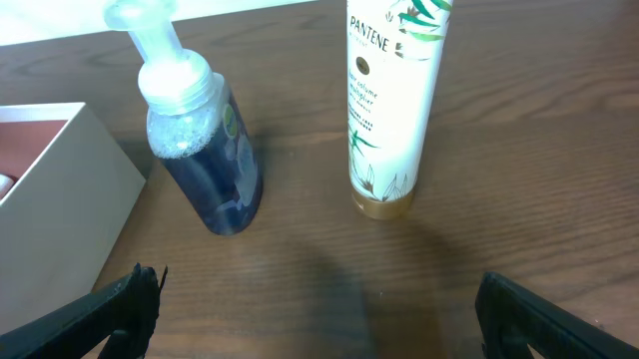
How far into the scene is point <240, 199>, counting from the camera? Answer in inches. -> 9.4 in
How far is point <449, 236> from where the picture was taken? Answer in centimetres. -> 23.5 cm
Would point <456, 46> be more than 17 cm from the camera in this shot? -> Yes
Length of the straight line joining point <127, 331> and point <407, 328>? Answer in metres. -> 0.165 m
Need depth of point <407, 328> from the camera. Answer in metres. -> 0.198 m
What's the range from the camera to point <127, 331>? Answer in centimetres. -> 8.3 cm
